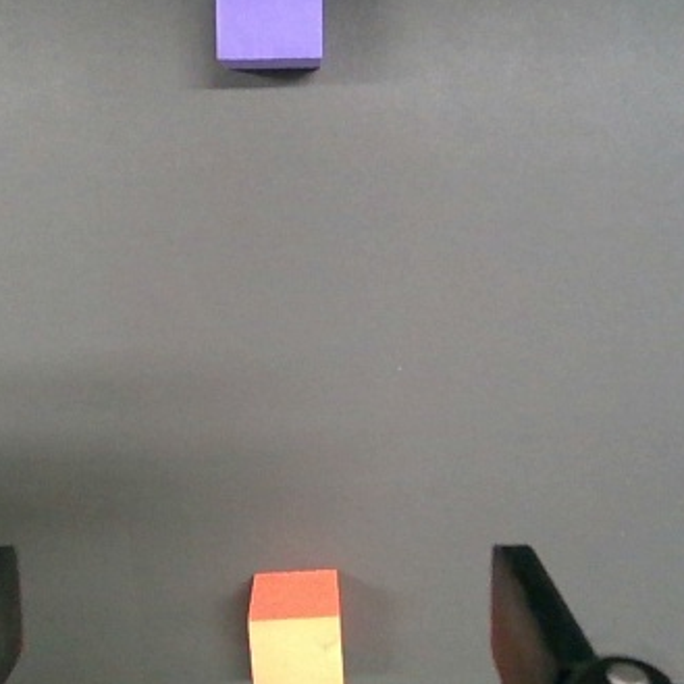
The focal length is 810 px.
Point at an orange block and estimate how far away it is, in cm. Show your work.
Pixel: (294, 603)
Edge pixels: (251, 639), (340, 635)
Apparent size = √((340 − 251)² + (639 − 635)²) = 89 px
Physical size ≈ 5.9 cm
Depth = focal length × physical size / apparent size = 810 × 5.9 / 89 = 53.7 cm
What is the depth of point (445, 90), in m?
0.523
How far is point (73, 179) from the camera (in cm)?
53.6
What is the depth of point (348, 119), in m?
0.527
